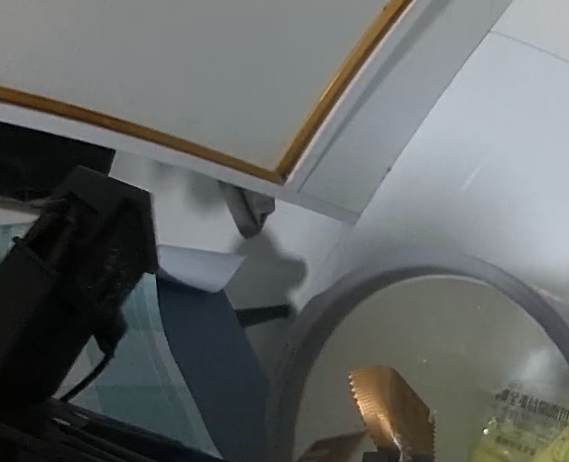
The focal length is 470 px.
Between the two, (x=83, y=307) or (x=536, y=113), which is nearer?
(x=83, y=307)

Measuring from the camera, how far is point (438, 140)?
51.1 cm

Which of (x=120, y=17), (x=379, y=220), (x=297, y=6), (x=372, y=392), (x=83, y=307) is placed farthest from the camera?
(x=379, y=220)

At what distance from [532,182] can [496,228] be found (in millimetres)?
59

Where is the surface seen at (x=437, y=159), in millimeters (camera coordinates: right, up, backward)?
(167, 85, -506)

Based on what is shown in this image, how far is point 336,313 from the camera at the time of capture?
25.5 centimetres

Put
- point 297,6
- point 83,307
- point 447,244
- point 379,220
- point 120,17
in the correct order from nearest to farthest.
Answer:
point 83,307 → point 120,17 → point 297,6 → point 447,244 → point 379,220

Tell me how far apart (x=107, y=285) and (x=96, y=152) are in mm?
514

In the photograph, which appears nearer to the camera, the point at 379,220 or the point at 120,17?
the point at 120,17

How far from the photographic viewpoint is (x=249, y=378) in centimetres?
44.7

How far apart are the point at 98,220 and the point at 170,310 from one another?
0.357 meters

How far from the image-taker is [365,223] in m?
0.572

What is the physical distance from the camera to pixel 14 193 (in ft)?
1.770

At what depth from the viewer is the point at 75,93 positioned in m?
0.375

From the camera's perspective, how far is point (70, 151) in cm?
56.1

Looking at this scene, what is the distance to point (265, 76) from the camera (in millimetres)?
447

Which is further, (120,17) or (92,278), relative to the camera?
(120,17)

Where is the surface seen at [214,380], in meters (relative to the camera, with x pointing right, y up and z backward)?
(-0.069, -0.136, -0.421)

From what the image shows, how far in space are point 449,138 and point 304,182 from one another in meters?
0.169

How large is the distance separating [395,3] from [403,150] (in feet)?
0.604

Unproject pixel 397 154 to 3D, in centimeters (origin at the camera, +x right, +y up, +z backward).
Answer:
(13.3, 9.6, -55.8)

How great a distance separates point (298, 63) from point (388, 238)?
0.227 meters

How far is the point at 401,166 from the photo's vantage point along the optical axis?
54.9 centimetres
